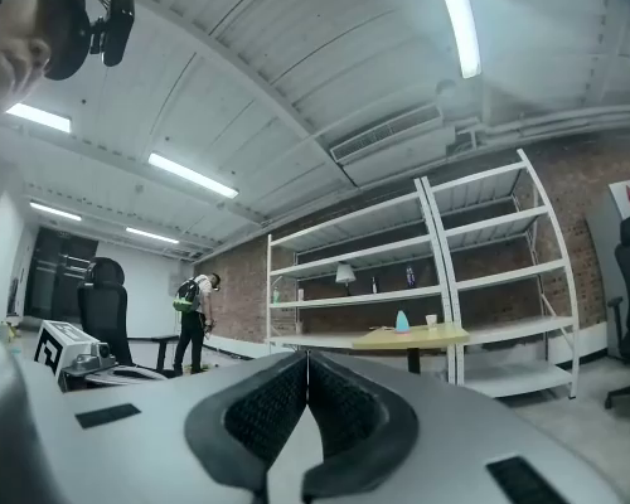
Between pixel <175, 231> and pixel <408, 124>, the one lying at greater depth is pixel <175, 231>.
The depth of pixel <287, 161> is 2.47 metres.
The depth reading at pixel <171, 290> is 4.82 metres.
